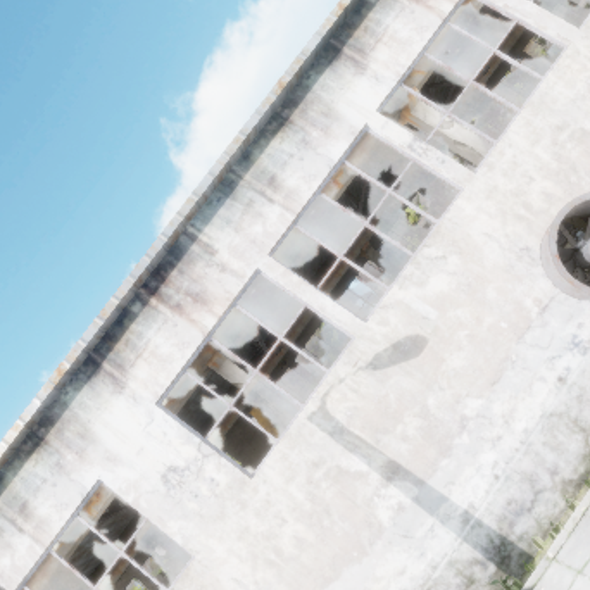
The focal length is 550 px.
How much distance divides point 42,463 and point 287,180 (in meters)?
8.24

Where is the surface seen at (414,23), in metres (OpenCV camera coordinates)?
(2.67, -6.11, 13.63)

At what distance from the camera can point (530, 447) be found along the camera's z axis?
11.2 metres

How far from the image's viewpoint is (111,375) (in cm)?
1177

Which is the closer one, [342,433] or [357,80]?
[342,433]

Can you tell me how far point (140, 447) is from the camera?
1137cm

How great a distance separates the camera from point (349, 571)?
10.7 m

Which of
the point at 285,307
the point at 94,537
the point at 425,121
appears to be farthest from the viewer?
the point at 285,307

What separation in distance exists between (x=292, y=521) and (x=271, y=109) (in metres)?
9.02

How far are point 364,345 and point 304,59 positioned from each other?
21.4 feet

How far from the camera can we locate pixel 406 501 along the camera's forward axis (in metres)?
11.0

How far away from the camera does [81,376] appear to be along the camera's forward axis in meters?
11.8

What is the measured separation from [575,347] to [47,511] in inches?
457

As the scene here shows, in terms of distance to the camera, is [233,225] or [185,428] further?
[233,225]

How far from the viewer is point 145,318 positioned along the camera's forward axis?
1207 centimetres

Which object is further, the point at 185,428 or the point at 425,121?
the point at 425,121

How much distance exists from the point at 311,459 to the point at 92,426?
4783 millimetres

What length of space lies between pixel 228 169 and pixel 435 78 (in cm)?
1896

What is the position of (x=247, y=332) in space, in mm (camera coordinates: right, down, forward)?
(-1985, 1577, 22091)

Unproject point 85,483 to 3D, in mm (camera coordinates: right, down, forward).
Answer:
(-4520, 4064, 11198)

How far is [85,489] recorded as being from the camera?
1117 centimetres

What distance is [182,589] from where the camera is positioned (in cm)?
1063

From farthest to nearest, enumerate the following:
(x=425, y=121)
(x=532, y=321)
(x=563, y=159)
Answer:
(x=425, y=121)
(x=563, y=159)
(x=532, y=321)
